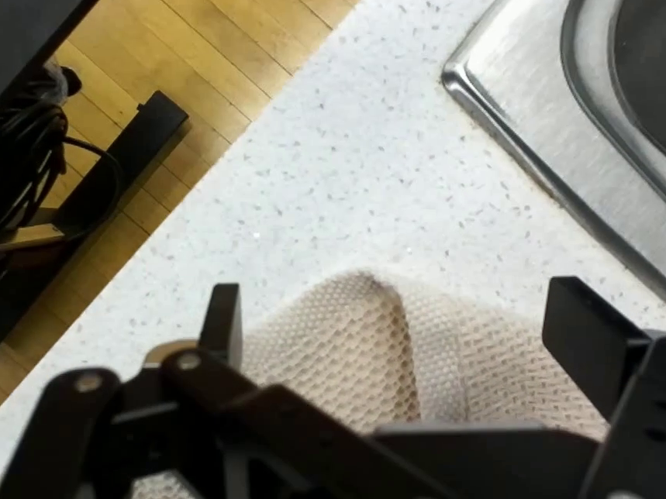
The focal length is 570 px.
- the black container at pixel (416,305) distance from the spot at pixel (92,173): No black container in view.
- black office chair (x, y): Not visible.
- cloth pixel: (345,353)
